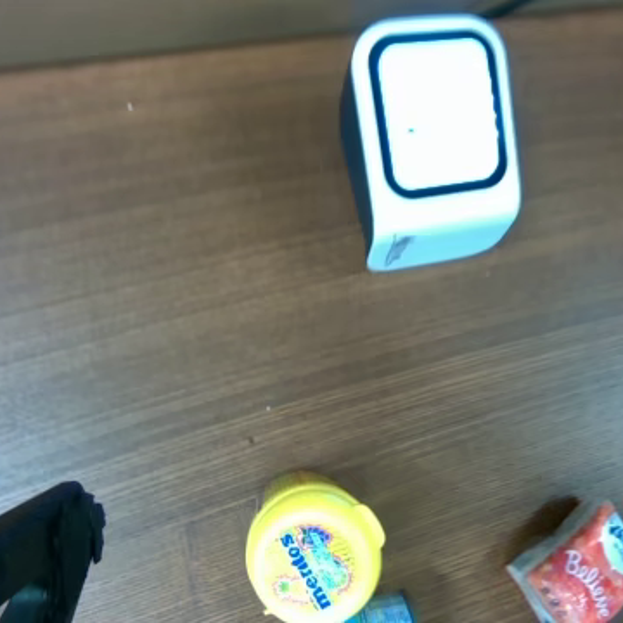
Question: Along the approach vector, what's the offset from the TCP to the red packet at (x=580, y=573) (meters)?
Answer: 0.146 m.

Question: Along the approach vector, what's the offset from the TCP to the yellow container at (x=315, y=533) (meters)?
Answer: 0.092 m.

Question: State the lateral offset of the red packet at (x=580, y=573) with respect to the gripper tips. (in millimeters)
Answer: 115 mm right.

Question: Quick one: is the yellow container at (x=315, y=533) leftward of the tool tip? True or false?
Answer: True.

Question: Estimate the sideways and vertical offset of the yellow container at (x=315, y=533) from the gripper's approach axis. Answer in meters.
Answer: 0.024 m left, then 0.107 m down.

